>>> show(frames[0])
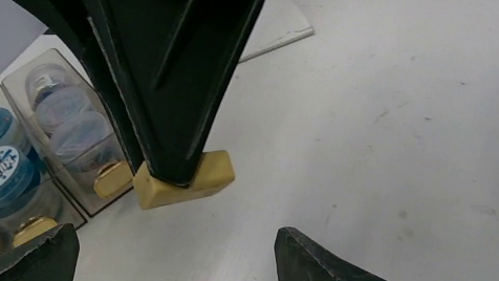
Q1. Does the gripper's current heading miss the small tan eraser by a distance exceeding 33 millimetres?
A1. no

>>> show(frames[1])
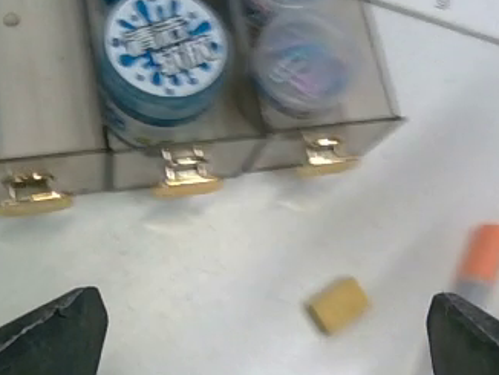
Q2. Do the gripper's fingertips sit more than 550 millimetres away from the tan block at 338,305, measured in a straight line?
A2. no

